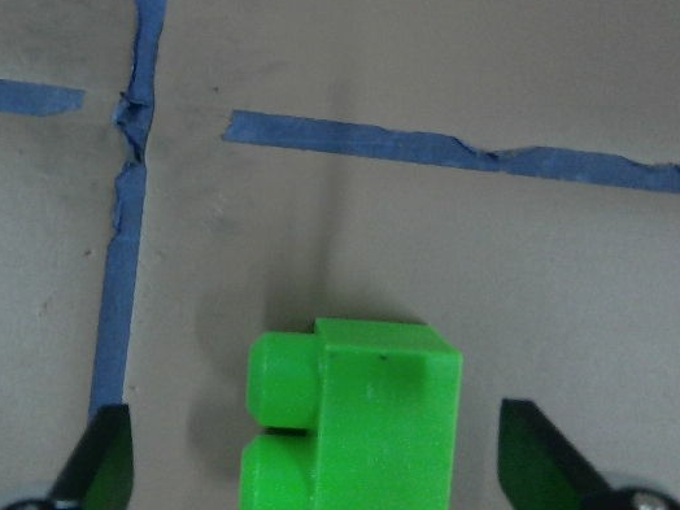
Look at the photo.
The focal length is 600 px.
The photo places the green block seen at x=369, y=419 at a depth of 6.4 in.
